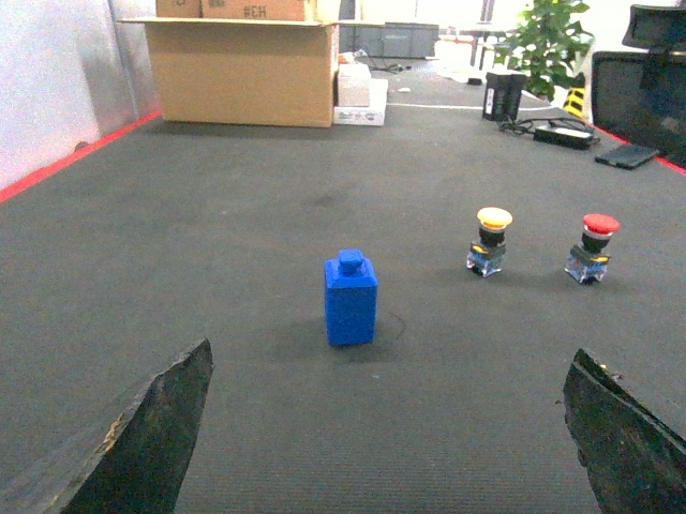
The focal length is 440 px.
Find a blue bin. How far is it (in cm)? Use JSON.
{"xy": [351, 284], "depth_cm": 38.9}
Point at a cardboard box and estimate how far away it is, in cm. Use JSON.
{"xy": [372, 115], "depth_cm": 118.0}
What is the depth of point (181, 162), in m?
0.891
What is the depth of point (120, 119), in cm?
111.1
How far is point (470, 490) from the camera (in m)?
0.304
